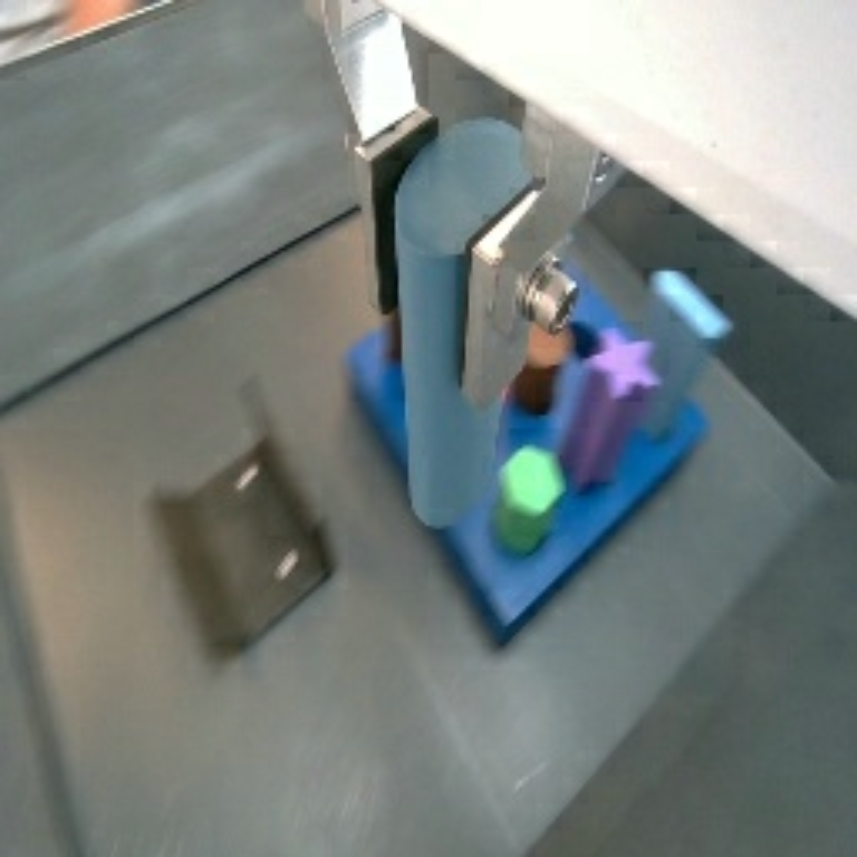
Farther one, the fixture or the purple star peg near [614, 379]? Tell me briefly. The fixture, I'd say.
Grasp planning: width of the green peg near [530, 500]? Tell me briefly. About 3.8 cm.
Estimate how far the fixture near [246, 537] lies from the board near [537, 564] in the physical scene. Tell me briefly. Around 24.1 cm, point to point.
